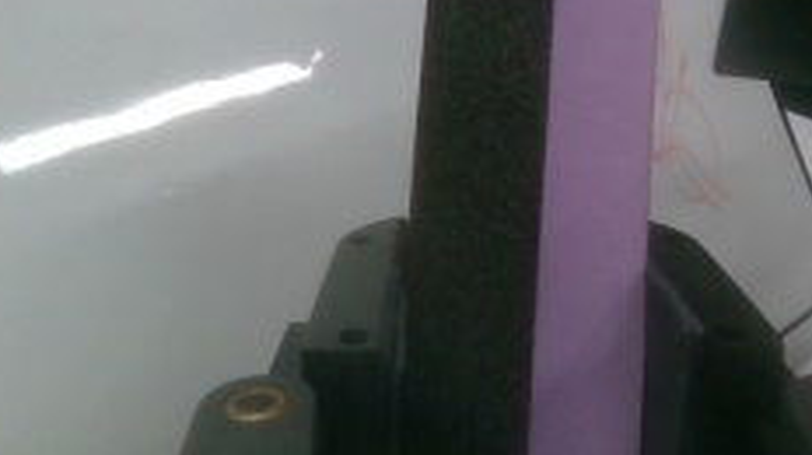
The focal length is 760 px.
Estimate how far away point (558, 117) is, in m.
0.08
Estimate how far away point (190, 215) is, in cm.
18.6
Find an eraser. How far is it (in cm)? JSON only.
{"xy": [530, 218], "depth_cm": 8.0}
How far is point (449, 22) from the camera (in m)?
0.08
